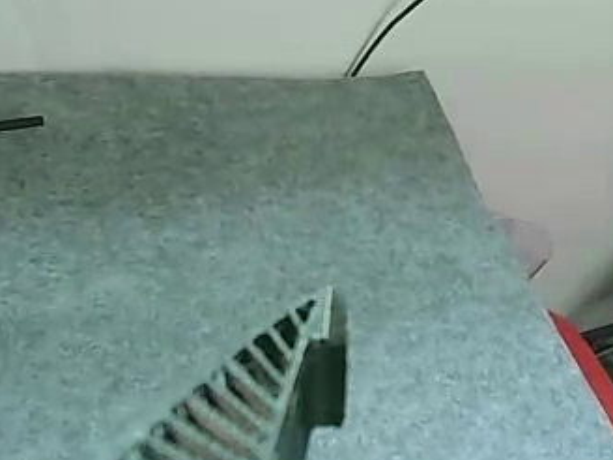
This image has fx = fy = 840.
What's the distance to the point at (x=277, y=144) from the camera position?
Estimated at 53 centimeters.
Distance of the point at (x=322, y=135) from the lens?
55 centimeters or so.
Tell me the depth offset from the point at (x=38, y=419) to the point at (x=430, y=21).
It's 17 centimeters deeper.
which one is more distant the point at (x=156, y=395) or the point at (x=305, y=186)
The point at (x=305, y=186) sits farther back.
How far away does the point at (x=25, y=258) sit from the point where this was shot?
Its depth is about 44 centimeters.
